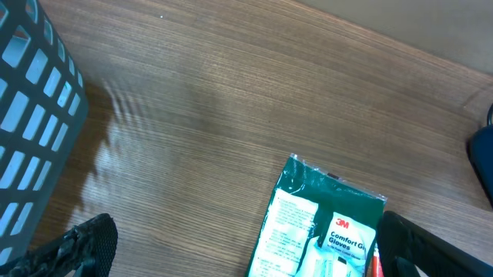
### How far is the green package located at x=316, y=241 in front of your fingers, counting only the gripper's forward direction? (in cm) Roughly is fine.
13 cm

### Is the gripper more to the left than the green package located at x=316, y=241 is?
yes

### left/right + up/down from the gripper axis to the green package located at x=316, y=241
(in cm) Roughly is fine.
right by 8 cm, down by 15 cm

